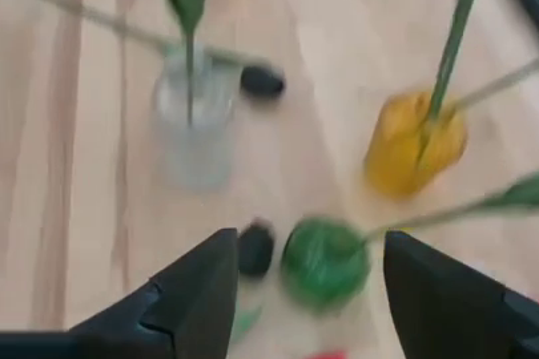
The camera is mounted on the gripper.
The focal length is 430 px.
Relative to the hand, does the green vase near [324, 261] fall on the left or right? right
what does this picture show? a blurry view of a light wooden surface with a clear, a yellow and a green container holding green stems, plus a couple of small dark objects and black gripper fingers at the bottom.
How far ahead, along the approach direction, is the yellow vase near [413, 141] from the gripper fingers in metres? 0.219
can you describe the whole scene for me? black gripper fingers reach in from the bottom over a pale wooden surface, with a round green object between them. a clear container and a yellow one stand further back, and green stems rise or lean from the containers. a couple of small dark objects lie nearby, and a bit of something red shows at the bottom edge.
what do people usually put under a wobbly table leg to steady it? a folded piece of paper or cardboard
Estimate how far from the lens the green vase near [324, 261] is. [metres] 0.293
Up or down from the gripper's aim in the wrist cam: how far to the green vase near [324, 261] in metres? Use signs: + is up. -0.105
